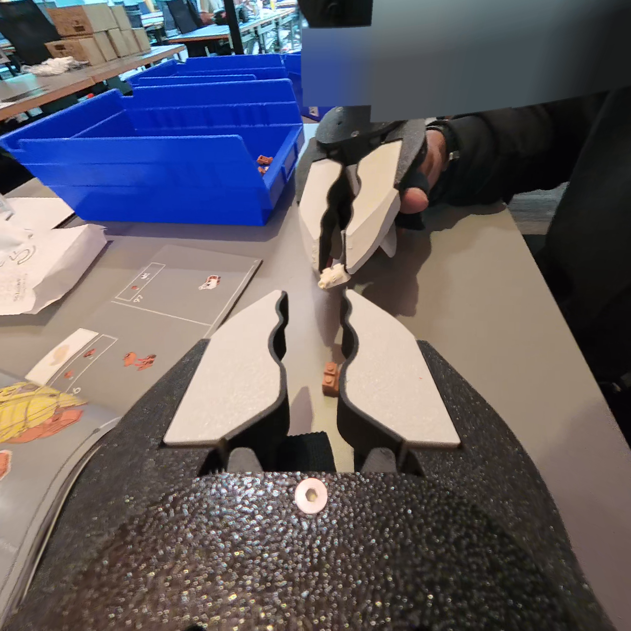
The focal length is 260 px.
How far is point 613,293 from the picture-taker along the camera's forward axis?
0.184 meters

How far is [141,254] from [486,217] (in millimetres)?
405

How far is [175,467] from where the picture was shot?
57 mm

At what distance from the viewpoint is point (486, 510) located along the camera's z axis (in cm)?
5.1

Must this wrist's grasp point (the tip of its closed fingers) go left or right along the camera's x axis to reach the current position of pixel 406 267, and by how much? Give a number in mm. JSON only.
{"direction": "right", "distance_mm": 92}

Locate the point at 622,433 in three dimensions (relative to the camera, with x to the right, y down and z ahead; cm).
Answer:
(18.7, 7.2, 16.1)

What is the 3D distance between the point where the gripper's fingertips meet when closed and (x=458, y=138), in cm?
24.3

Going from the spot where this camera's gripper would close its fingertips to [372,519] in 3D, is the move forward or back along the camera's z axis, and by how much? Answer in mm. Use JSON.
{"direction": "back", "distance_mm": 97}

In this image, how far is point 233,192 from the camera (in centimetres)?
29.1

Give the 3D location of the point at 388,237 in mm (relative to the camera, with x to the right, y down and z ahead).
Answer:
(52, -55, 187)

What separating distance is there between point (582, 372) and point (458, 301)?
94 millimetres

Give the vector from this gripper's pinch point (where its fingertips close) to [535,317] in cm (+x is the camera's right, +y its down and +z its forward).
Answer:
(18.1, 1.3, 7.5)

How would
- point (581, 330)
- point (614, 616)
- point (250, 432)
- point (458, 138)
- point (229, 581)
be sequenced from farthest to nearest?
point (458, 138) > point (581, 330) > point (614, 616) > point (250, 432) > point (229, 581)

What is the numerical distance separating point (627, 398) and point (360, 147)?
0.242 metres

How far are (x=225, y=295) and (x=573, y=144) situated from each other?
1.283ft

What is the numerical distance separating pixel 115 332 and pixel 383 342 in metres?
0.244

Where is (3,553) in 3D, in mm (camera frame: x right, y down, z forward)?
(-148, 113, 126)

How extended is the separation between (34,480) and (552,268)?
40.1cm

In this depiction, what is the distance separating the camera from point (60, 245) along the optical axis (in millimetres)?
275

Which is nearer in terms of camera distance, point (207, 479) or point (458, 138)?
point (207, 479)

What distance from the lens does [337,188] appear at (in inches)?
7.39

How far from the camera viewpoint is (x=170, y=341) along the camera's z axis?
22.3 cm

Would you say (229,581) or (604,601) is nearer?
(229,581)

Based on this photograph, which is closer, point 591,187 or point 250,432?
point 250,432

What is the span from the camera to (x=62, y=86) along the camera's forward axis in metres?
1.429

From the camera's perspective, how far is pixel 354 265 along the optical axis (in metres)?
0.159

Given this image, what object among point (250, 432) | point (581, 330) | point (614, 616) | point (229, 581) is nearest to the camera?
point (229, 581)
